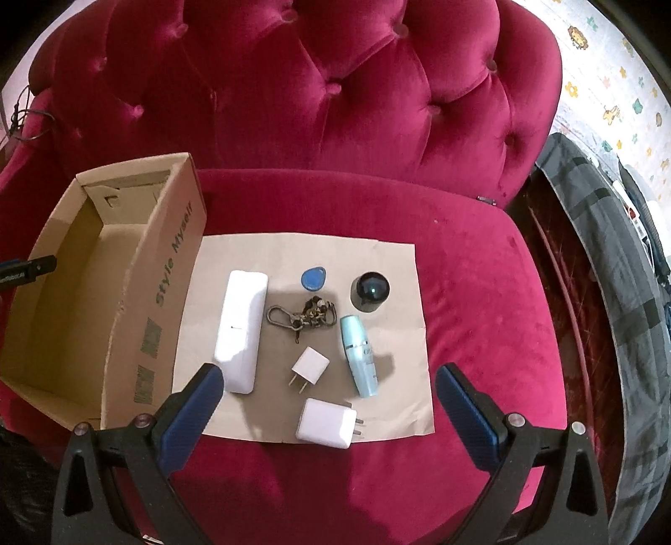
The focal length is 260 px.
Query: What distance is the surface at x=136, y=199 from the camera at?
Options: 11 inches | 19 inches
Result: 11 inches
Query: What distance is the surface at x=475, y=356 from the camera at?
Options: 7 inches | 12 inches | 30 inches | 18 inches
Result: 12 inches
Query: What distance is the surface at x=400, y=178 from the camera at?
Options: 17 inches | 4 inches | 8 inches | 35 inches
Result: 17 inches
